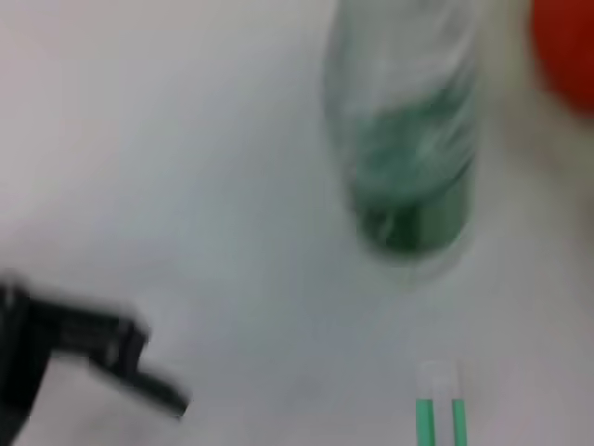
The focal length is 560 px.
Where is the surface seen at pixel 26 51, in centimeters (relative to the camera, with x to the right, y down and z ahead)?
(-21.2, -13.2, 43.4)

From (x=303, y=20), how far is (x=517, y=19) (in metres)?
0.14

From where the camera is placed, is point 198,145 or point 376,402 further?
point 198,145

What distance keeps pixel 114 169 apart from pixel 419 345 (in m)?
0.22

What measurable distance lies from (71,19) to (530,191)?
35.8 centimetres

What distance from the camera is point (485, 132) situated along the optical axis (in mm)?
310

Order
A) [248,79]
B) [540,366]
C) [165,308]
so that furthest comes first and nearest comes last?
[248,79] > [165,308] > [540,366]

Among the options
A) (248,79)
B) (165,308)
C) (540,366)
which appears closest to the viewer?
(540,366)

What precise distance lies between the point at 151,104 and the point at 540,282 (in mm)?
265

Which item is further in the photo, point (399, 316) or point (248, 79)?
point (248, 79)

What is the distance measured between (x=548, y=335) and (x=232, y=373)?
151 millimetres

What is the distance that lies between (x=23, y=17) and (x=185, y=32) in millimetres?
152

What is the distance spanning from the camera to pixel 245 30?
387mm

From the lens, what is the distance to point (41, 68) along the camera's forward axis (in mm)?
421

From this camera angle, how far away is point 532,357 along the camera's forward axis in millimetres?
255

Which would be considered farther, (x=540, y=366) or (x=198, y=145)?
(x=198, y=145)

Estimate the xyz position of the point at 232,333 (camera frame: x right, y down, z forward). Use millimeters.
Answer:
(-37, 57, 293)

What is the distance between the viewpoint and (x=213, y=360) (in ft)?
0.95

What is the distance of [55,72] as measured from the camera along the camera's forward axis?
1.362 ft

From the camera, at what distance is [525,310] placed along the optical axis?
0.26 m

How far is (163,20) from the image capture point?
1.348 feet

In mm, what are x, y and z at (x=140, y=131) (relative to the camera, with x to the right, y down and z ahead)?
(-107, -61, 372)

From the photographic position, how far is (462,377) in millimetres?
258
